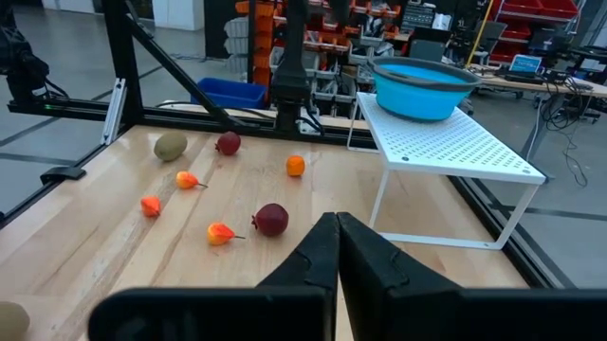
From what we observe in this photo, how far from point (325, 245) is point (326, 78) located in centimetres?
225.8

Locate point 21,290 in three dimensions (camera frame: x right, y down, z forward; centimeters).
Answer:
(-31.0, 12.9, 33.3)

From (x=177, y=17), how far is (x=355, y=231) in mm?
5520

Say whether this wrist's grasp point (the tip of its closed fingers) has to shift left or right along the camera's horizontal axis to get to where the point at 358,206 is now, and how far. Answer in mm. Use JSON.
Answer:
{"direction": "right", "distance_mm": 84}

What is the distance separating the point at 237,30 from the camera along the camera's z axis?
248.9 cm

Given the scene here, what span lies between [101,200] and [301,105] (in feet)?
1.446

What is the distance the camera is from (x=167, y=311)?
0.035 meters

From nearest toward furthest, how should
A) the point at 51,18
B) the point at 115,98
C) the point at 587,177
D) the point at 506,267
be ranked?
the point at 506,267 → the point at 115,98 → the point at 587,177 → the point at 51,18

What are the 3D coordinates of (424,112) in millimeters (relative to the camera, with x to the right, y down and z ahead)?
(201, -102, 515)

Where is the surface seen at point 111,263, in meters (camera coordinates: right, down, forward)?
(-0.239, 0.113, 0.375)

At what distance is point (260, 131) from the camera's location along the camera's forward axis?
2.374 feet

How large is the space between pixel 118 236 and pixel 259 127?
1.304 feet

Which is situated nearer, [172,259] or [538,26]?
[172,259]

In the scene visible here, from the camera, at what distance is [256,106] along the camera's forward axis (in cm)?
221.3

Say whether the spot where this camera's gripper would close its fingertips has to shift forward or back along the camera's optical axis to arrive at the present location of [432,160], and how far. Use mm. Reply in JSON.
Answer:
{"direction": "forward", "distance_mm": 307}

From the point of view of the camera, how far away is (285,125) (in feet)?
2.381

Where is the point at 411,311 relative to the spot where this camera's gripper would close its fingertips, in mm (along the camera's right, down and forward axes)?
(6, 3, -62)

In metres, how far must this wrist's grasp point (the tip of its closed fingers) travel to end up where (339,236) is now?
0.024

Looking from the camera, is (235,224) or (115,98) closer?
(235,224)

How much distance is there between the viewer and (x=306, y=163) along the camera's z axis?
65.0 cm

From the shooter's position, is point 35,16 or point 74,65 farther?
point 35,16

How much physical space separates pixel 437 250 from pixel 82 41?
5.394 meters

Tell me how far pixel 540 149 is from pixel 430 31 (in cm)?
214.1

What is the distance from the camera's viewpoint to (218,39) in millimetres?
3678

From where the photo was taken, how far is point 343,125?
853 mm

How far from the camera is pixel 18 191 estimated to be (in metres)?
1.683

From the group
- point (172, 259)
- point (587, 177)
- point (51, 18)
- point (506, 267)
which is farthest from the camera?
point (51, 18)
